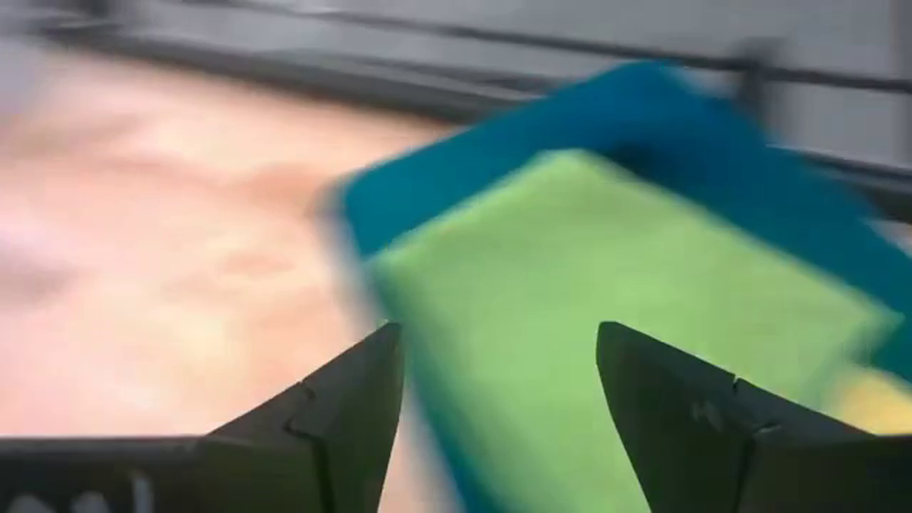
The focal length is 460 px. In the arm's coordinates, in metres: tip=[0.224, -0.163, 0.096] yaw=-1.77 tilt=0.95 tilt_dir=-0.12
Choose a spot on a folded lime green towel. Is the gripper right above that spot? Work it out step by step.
Folded lime green towel: pixel (599, 285)
Going straight down, the gripper lands at: (508, 412)
Offset right in the picture ≈ 0.039 m
Offset up in the picture ≈ 0.050 m
Picture right, in the arm's axes = (cos(yaw), sin(yaw)) = (cos(-1.77), sin(-1.77)) = (-0.198, -0.980)
Picture up, in the arm's axes = (-sin(yaw), cos(yaw)) = (0.980, -0.198)
Move = offset right × picture right + offset up × picture up = 0.039 × (-0.198, -0.980) + 0.050 × (0.980, -0.198) = (0.041, -0.048) m
Goal = tip + move = (0.224, -0.163) + (0.041, -0.048) = (0.265, -0.211) m
Length of the move = √(0.041² + (-0.048)²) = 0.063 m
Lined up (within 0.02 m)? 0.063 ≥ 0.02, so no
